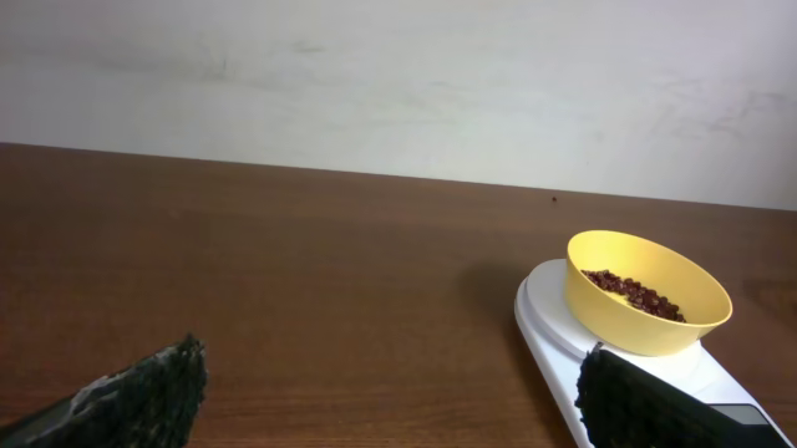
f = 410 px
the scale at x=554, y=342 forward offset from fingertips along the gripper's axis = 174 mm
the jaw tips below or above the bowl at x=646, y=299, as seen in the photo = below
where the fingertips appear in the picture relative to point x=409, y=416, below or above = above
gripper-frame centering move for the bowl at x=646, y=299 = 216 mm to the right and 139 mm down
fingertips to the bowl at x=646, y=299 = 335 mm
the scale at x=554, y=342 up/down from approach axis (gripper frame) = 152 mm down
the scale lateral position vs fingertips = 123 mm to the right
